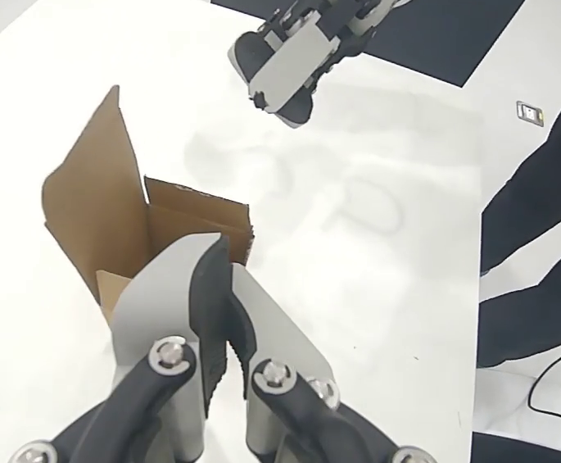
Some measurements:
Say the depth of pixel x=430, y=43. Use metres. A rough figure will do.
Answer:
1.09 m.
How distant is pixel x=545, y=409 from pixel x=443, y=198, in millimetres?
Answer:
530 mm.
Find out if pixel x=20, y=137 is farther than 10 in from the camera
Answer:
Yep.
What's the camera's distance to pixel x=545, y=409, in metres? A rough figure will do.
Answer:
0.71 m.
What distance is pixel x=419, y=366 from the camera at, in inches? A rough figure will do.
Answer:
13 in.
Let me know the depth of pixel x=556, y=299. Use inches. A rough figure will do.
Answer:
31 in.
